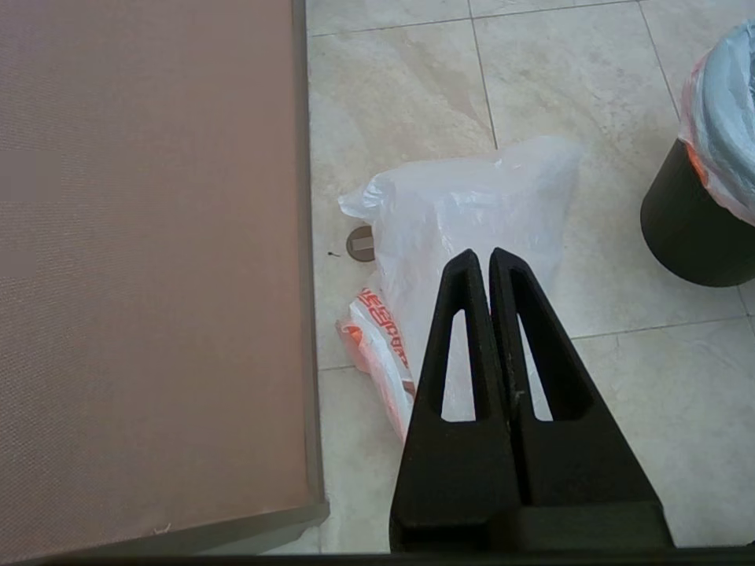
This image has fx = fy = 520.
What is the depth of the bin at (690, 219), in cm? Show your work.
Actual span ≈ 18.6 cm
Edges: (651, 183), (754, 278)
Apparent span = sqrt((754 - 651)^2 + (278 - 183)^2) = 140 px
Distance = focal length * actual span / apparent span = 520 * 18.6 / 140 = 69.1 cm
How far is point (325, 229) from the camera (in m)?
0.772
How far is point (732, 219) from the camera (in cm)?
56.7
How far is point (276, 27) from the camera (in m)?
0.748
